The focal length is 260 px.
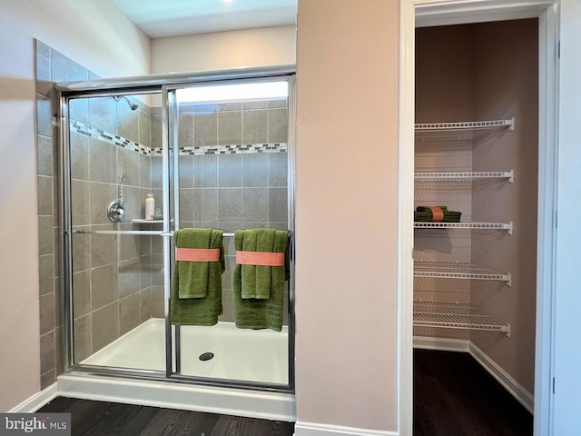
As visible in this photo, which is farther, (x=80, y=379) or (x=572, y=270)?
(x=80, y=379)

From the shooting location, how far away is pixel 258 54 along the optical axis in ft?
7.86

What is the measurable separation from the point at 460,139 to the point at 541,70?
876 mm

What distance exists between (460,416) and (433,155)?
5.76 feet

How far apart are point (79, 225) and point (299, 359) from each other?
5.68 ft

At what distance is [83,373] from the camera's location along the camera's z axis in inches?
65.2

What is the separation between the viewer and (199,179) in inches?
92.8

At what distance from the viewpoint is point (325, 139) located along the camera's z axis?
1246mm

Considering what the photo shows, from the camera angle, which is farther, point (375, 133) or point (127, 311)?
point (127, 311)

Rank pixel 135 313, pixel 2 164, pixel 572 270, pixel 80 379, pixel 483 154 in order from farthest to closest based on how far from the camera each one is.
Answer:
pixel 135 313 → pixel 483 154 → pixel 80 379 → pixel 2 164 → pixel 572 270

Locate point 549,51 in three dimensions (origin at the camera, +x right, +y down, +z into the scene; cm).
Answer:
(116, -75, 116)

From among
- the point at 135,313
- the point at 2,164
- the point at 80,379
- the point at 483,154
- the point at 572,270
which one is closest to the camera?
the point at 572,270

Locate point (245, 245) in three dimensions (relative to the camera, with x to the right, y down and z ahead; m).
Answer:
(-0.25, 0.16, 1.47)

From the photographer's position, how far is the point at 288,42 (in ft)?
7.71

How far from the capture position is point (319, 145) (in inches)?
49.3

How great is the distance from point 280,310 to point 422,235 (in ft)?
4.61

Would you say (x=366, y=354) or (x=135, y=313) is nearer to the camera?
(x=366, y=354)

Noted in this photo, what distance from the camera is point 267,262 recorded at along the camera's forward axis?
144 cm

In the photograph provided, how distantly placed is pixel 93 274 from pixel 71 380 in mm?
682

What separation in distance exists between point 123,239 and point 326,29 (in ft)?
7.06

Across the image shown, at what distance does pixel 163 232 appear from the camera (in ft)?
5.39

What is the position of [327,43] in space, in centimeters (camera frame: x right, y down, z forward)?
(17, -82, 122)

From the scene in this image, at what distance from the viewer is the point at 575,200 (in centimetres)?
110
